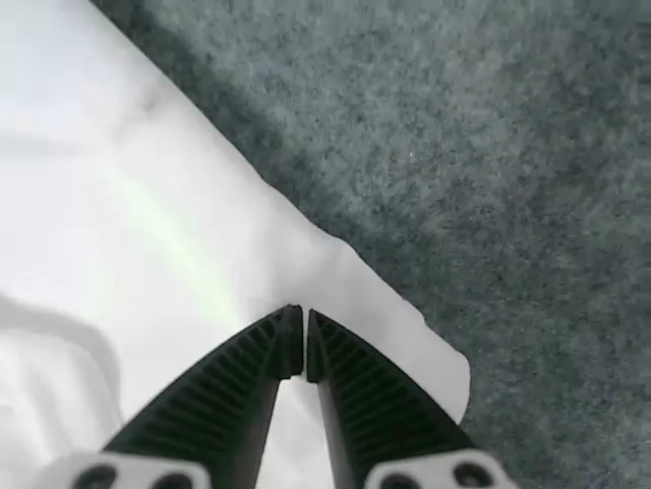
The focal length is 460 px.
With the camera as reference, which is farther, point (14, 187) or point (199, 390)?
point (14, 187)

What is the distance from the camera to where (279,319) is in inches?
5.02

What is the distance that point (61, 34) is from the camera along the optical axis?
4.67 inches

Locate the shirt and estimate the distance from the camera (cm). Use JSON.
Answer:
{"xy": [122, 225], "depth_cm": 13.6}

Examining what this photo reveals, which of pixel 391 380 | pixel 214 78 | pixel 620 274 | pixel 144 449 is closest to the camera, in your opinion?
pixel 144 449

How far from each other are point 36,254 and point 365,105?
106mm

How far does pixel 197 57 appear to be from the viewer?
0.415 ft

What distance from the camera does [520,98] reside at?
0.14 m

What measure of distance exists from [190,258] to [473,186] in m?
0.09

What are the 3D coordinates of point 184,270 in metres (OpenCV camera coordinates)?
(-0.045, 0.008, 0.136)

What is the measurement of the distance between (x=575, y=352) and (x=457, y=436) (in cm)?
10.3

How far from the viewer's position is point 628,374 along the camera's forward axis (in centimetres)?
16.9

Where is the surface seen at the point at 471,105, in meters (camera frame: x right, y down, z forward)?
(0.041, -0.042, 0.138)

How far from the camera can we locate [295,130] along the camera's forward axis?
0.441 ft

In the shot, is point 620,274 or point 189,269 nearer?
point 189,269

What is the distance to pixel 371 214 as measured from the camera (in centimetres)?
14.4

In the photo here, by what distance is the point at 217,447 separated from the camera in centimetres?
8.2

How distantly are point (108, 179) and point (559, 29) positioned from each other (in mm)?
138
